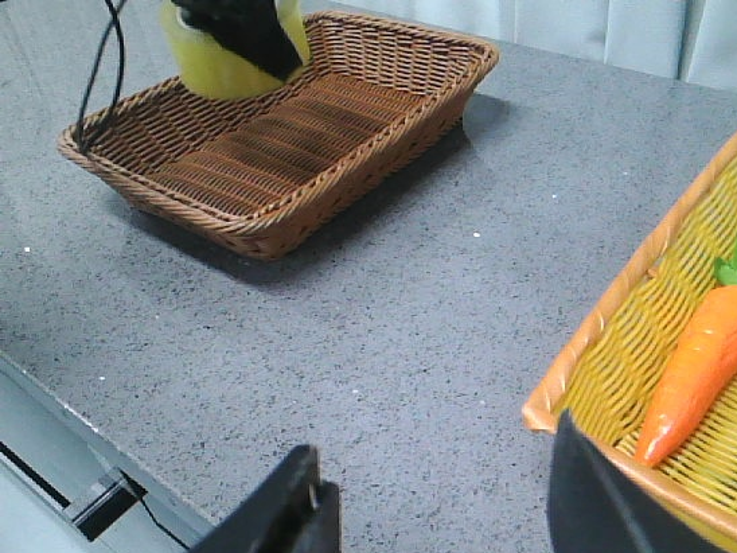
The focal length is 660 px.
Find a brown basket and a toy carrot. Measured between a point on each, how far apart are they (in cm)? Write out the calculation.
Brown basket: at (249, 174), depth ≈ 59.1 cm
Toy carrot: at (718, 339), depth ≈ 37.9 cm
Offset across the image ≈ 35.2 cm
Depth offset = 59.1 - 37.9 = 21.2 cm
Total distance = √(offset across the image² + depth offset²) = √(35.2² + 21.2²) = 41.1 cm
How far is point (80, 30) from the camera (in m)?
0.906
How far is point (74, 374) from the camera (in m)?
0.442
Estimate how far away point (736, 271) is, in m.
0.432
